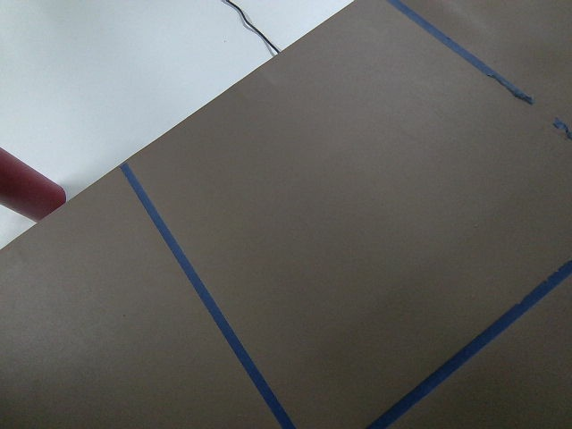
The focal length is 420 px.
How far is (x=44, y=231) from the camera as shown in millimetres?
496

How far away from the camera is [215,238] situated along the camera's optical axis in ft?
1.495

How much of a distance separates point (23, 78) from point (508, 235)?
0.832 meters

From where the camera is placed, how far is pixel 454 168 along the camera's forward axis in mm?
438

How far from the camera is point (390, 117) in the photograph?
18.65 inches

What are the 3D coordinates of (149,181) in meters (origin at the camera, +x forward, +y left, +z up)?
(0.497, 0.163, 0.042)

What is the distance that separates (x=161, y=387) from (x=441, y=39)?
1.641 ft

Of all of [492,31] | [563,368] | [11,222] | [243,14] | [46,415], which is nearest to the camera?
[563,368]

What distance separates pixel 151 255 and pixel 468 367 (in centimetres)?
33.7

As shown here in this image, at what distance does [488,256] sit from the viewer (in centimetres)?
39.9

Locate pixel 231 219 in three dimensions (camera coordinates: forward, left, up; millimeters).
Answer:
(461, 62, -3)

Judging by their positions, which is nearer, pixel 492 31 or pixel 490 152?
pixel 490 152

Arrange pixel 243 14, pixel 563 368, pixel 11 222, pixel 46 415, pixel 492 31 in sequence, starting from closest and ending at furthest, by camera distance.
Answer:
pixel 563 368 → pixel 46 415 → pixel 492 31 → pixel 11 222 → pixel 243 14

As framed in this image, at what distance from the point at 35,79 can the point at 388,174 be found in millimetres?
678

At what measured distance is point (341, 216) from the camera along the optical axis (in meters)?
0.440

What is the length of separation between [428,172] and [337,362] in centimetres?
21.7

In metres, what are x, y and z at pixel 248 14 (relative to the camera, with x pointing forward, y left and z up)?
(0.721, 0.067, 0.351)

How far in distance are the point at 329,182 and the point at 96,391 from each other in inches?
12.62

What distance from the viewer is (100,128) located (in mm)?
689

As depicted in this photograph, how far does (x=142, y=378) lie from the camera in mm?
412

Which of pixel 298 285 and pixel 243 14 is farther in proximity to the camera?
pixel 243 14

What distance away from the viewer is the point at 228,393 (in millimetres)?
393
